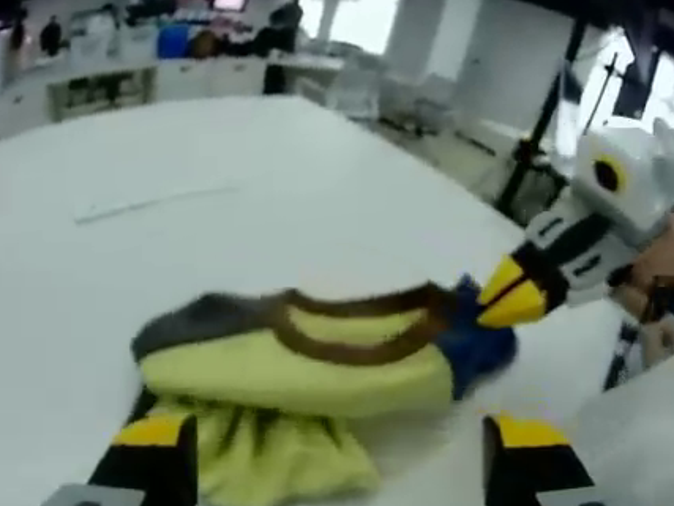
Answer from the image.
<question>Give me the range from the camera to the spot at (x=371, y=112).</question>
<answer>2.39 m.</answer>
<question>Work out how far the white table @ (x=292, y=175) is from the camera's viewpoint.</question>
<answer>0.57 m.</answer>
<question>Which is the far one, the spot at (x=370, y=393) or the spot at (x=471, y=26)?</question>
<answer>The spot at (x=471, y=26).</answer>
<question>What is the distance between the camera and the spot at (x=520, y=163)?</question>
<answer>0.77 m.</answer>
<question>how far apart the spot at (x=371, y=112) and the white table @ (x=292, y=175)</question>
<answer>2.07 m.</answer>
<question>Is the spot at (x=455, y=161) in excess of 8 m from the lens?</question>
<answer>No.</answer>
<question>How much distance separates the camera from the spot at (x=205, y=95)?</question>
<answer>2.02 m.</answer>
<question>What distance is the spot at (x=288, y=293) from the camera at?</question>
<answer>0.28 m.</answer>
